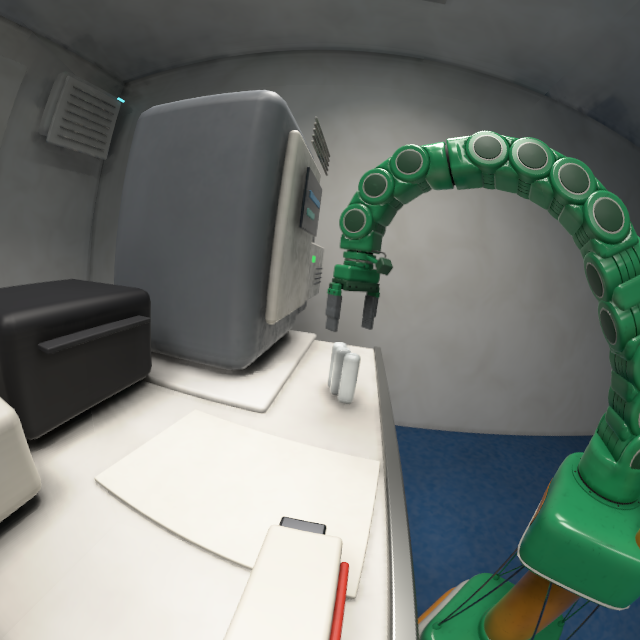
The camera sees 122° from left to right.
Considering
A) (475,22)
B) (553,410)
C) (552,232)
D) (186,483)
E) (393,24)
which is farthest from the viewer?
(553,410)

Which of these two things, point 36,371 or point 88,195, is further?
point 88,195

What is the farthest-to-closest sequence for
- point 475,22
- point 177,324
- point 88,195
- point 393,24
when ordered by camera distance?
point 88,195 > point 393,24 > point 475,22 > point 177,324

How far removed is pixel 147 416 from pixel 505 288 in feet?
7.441

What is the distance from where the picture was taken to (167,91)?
198.9cm

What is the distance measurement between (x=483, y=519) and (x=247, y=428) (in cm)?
151.4

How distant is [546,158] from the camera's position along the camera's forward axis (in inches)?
13.59

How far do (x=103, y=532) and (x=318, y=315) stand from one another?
6.493 ft

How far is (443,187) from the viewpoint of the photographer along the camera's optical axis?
0.496 m

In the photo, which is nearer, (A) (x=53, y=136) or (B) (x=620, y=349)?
(B) (x=620, y=349)

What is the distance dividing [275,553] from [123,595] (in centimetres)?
19.2

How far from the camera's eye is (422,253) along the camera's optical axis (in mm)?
1978

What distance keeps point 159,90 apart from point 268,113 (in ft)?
8.737

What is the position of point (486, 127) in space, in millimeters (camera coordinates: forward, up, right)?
(1714, 1473, 1274)

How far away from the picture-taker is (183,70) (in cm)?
193.1

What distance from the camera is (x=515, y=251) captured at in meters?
1.861

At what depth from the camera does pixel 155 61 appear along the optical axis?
5.768ft

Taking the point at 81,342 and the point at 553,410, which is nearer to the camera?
the point at 81,342

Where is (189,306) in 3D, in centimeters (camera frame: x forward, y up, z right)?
(66.7, 3.2, -31.0)

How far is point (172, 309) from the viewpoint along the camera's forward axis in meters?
0.676

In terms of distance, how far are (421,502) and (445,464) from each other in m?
0.456

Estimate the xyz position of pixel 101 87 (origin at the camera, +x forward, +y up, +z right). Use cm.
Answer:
(176.0, 231.3, -217.4)

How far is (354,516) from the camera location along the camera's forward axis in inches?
12.82
